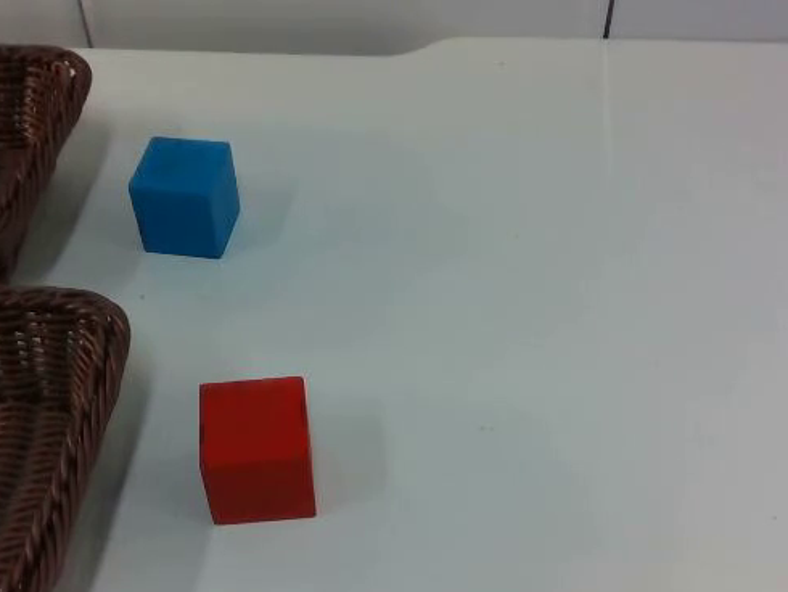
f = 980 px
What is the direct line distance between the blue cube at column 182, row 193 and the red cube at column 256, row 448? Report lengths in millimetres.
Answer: That's roughly 192 mm.
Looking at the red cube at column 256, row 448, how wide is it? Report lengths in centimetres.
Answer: Maybe 4.8 cm.
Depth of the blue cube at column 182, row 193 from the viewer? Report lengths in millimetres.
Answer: I'd estimate 557 mm.
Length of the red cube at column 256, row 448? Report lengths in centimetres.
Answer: It comes to about 6.8 cm.
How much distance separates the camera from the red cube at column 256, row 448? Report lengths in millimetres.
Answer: Maybe 434 mm.
